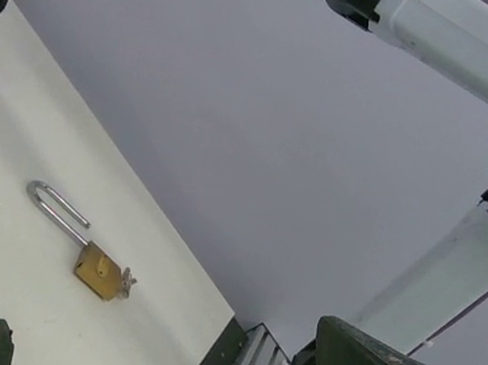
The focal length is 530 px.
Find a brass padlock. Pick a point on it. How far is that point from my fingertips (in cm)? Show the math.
Where the fingertips would meet: pixel (161, 328), depth ~ 14.9 cm
Brass padlock: pixel (109, 281), depth ~ 52.3 cm
Ahead = object depth - fingertip depth = 52.3 - 14.9 = 37.4 cm
Right of the fingertips ~ -5.7 cm
Down from the fingertips ~ 0.1 cm
Straight-line distance = sqrt(ahead**2 + right**2 + down**2) = sqrt(37.4**2 + (-5.7)**2 + 0.1**2) = 37.8 cm
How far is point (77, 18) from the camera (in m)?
0.854
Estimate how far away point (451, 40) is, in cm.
41.6
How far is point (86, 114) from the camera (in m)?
0.774
